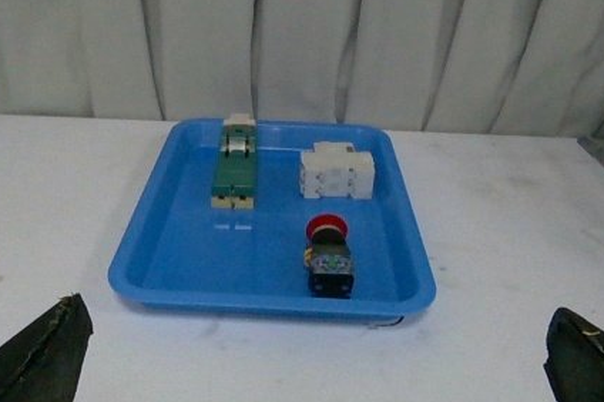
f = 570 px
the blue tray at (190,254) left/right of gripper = left
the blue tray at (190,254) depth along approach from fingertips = 34.8 cm
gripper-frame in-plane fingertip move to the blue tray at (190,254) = 7.1 cm to the left, 25.1 cm down
